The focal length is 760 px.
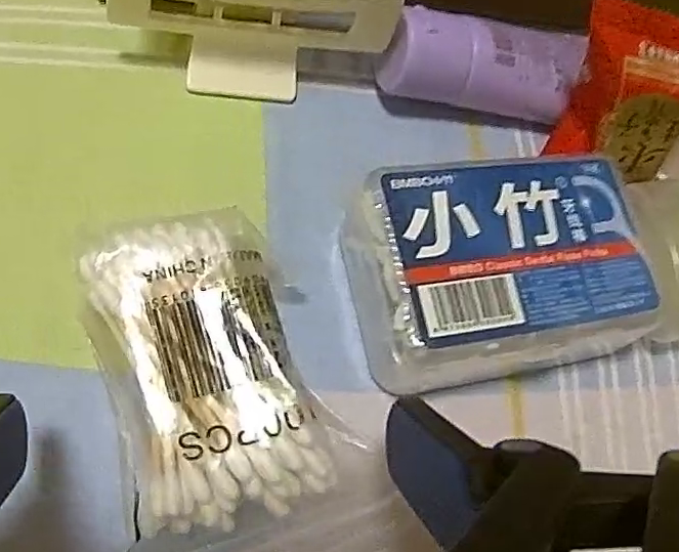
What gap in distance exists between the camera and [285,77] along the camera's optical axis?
0.23 metres

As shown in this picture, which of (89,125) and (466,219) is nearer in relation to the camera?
(466,219)

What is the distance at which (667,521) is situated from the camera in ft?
0.27

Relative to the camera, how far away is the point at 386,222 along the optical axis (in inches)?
7.52

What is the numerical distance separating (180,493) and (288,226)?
8.4cm

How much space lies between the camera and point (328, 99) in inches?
9.39

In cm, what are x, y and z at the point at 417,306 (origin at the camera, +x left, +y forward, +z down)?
(-1.9, 18.3, 0.7)

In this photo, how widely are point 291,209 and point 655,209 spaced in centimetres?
10.9

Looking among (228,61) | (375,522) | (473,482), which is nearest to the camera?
(473,482)

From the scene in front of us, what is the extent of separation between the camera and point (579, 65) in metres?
0.25

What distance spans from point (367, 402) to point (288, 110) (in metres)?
0.09

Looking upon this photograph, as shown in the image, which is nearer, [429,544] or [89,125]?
[429,544]

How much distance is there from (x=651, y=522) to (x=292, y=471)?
0.11m

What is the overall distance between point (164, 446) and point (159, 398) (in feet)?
0.04

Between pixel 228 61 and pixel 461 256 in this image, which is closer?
pixel 461 256

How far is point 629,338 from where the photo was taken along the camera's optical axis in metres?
0.21

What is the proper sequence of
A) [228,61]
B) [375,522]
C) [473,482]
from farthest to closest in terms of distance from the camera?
1. [228,61]
2. [375,522]
3. [473,482]

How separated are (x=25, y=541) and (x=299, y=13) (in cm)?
16.0

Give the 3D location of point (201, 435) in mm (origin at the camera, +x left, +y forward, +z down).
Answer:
(31, 169, 36)

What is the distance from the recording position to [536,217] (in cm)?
20.0

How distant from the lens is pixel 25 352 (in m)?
0.18

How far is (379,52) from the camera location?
0.750 ft

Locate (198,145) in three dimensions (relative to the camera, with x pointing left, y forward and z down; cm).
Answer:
(4.2, 22.1, -3.9)
